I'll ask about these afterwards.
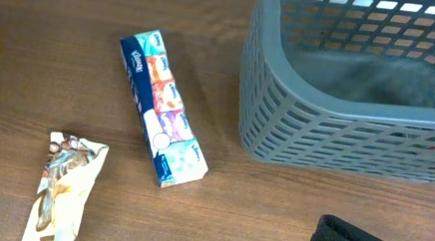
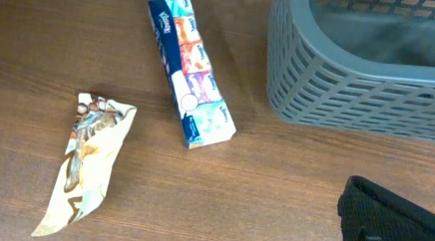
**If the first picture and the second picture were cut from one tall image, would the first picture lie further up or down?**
Up

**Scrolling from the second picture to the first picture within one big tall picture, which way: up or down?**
Up

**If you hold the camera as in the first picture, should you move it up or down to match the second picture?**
Down

